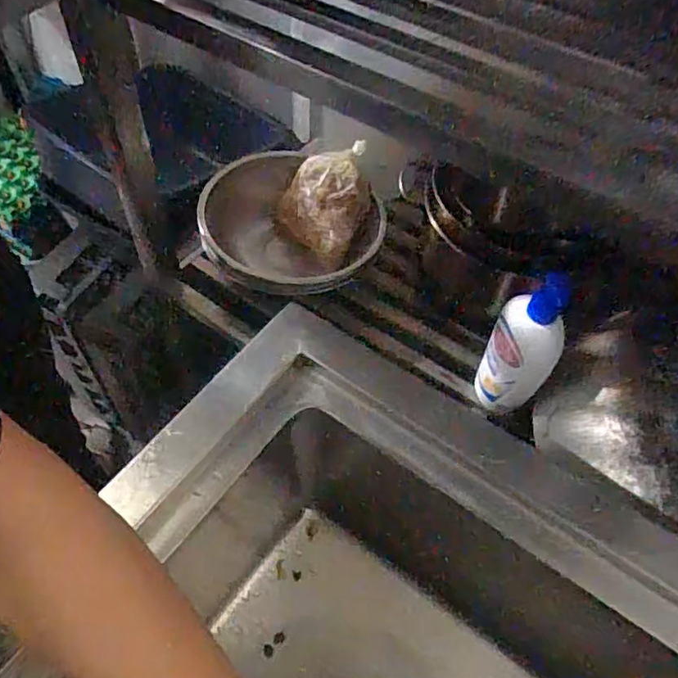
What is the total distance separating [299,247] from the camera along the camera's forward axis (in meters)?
0.875

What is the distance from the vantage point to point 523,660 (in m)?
0.672

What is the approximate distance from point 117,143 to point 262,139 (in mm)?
234

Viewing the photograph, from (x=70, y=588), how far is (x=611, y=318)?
1.967 ft

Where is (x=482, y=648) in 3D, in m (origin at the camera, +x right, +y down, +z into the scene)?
(0.162, 0.354, 0.682)

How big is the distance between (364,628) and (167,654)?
16.86 inches

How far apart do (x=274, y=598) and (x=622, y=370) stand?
1.558 ft

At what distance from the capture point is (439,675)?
0.680m

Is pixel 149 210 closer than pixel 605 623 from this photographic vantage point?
No

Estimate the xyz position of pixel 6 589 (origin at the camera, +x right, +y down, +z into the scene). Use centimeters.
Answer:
(-17.0, 12.8, 28.8)

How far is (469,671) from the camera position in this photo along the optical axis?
0.677 metres

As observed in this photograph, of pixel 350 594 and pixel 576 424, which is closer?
pixel 576 424

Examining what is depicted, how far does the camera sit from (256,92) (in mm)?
821

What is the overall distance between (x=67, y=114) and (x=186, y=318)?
0.326 m

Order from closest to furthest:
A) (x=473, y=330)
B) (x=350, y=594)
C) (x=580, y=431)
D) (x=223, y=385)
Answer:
(x=223, y=385) → (x=580, y=431) → (x=350, y=594) → (x=473, y=330)

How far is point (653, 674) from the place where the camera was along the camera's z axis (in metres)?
0.638

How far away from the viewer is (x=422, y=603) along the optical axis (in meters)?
0.707

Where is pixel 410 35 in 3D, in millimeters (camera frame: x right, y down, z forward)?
(69, -301, 599)

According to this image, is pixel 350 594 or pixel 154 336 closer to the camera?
pixel 350 594

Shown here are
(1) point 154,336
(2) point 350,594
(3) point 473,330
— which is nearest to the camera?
(2) point 350,594

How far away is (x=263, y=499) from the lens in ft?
2.352

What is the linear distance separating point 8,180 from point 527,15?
112.7 cm

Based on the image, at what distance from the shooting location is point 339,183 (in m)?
0.805
